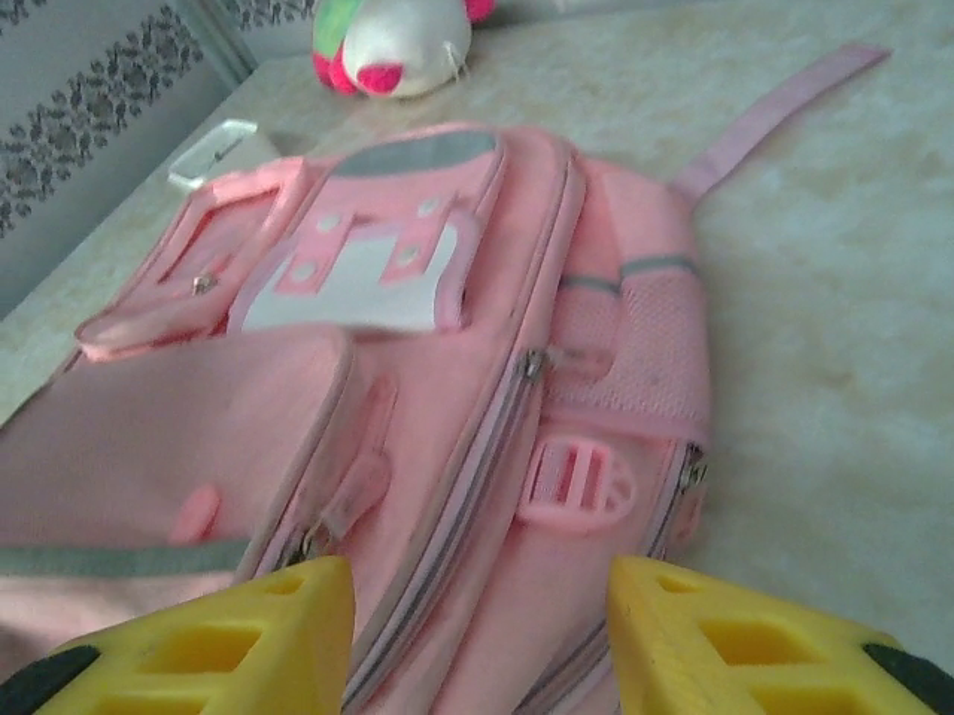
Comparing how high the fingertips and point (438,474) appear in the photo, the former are lower.
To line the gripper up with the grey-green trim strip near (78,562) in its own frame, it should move 12.4 centimeters to the left and 6.1 centimeters down.
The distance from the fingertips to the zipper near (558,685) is 10.4 centimeters.
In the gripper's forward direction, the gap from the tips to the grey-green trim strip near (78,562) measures 6.7 centimeters.
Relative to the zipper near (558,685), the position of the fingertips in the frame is higher.
